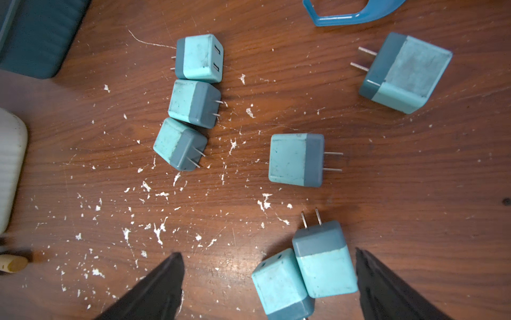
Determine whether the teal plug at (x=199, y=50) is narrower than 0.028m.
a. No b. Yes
a.

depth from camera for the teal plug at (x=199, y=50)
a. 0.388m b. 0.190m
b.

